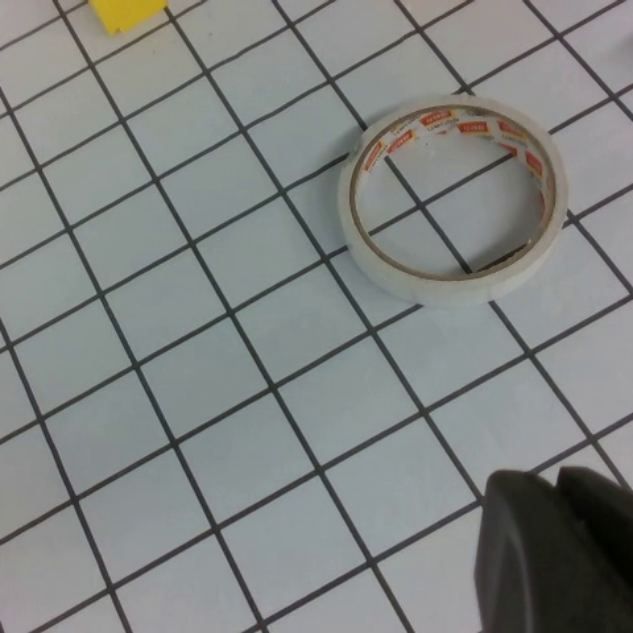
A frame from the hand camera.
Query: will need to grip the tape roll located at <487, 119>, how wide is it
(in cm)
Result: 9.0 cm
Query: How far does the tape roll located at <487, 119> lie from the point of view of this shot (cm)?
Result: 34.3 cm
